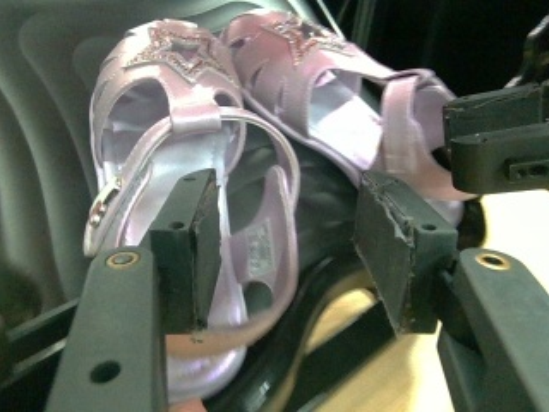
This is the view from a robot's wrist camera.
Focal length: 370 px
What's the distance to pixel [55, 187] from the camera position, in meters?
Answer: 0.161 m
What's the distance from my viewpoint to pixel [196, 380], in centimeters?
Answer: 13.0 cm
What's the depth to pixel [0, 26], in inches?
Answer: 7.4 in
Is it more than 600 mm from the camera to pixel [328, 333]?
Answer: no
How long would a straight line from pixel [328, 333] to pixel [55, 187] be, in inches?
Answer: 7.9 in
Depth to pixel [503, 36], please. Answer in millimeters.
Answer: 1092 mm
